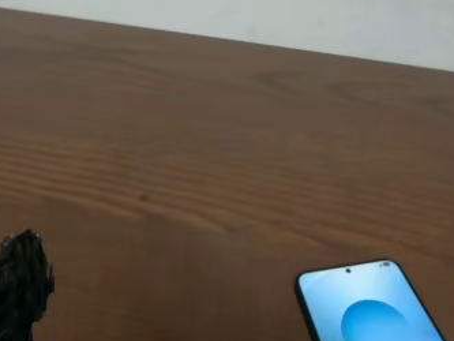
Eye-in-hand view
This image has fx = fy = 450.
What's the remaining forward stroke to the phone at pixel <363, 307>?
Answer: 11.9 cm
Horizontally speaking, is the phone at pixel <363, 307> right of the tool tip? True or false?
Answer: true
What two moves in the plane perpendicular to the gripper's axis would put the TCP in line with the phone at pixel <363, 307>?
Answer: right: 6.6 cm and down: 15.1 cm
